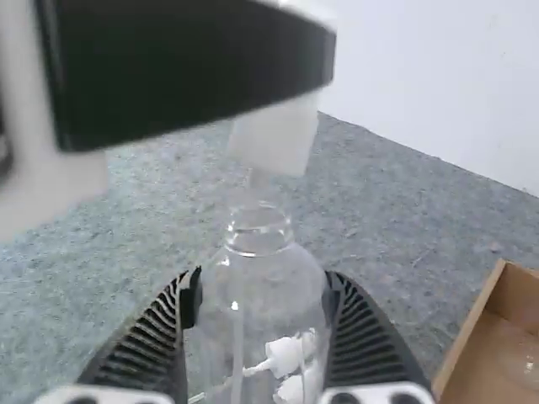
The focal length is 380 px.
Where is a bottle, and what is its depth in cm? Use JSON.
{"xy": [264, 320], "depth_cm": 11.7}
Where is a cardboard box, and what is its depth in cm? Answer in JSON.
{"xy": [487, 362], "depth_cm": 33.0}
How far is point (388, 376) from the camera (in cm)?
8.1
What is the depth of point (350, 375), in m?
0.083
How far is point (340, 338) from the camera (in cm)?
9.4
